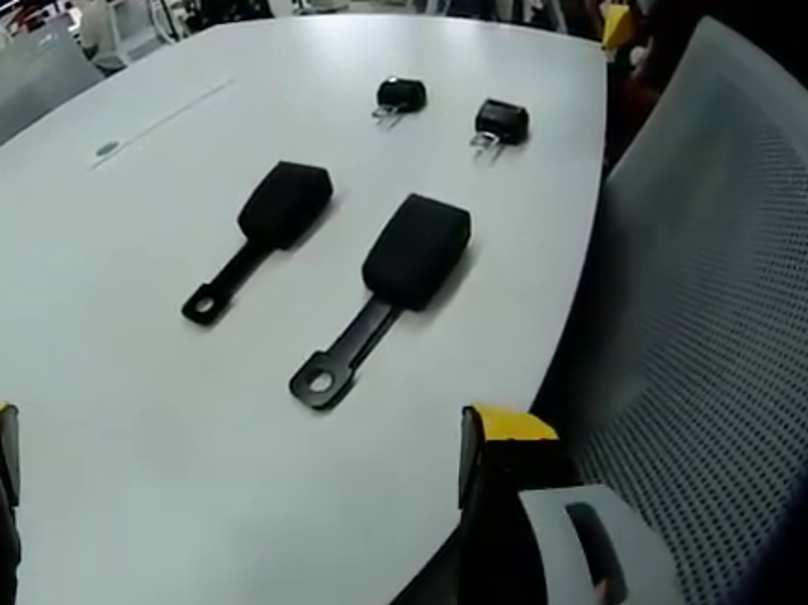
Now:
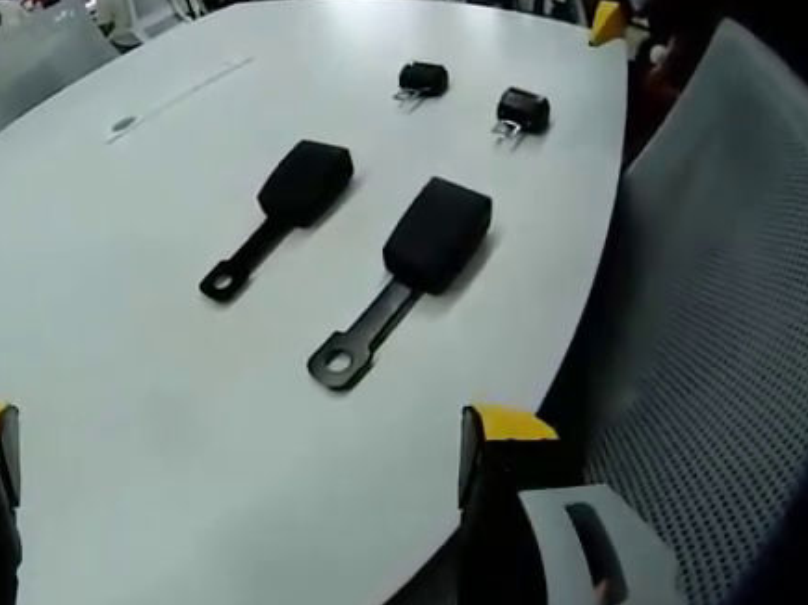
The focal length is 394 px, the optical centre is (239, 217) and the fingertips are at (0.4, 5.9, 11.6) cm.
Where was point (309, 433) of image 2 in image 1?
[294, 451]
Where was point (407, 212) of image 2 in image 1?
[385, 230]
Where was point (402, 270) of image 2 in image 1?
[381, 287]
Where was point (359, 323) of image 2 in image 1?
[340, 342]
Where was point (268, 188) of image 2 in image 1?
[248, 210]
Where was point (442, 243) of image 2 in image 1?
[421, 259]
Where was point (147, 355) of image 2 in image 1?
[132, 378]
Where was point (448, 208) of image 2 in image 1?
[426, 224]
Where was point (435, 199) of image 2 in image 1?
[413, 216]
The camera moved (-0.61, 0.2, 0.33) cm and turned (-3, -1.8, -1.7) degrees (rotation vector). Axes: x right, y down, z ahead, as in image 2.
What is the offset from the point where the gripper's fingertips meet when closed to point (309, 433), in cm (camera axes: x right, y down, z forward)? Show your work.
Same point in image 1: (294, 451)
Lens distortion: too large to triangulate
Estimated depth ~ 18.1 cm
Right of the camera ~ 3.6 cm
Down from the camera ~ 11.2 cm
Offset = (right, down, depth) - fingertips = (3.6, 11.2, 18.1) - (0.4, 5.9, 11.6) = (3.2, 5.3, 6.5) cm
Between the fingers? no
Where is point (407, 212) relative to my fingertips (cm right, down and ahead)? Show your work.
Same point in image 1: (385, 230)
Lens distortion: small
Without the rotation = (385, 230) rotated by (3, 1.8, 1.7) degrees = (399, 214)
Disparity in x = 399 - 407 = -8 px, too small to triangulate
Estimated depth ~ 24.0 cm
Right of the camera ~ 11.0 cm
Down from the camera ~ -0.4 cm
Offset = (right, down, depth) - fingertips = (11.0, -0.4, 24.0) - (0.4, 5.9, 11.6) = (10.6, -6.3, 12.4) cm
Between the fingers? no
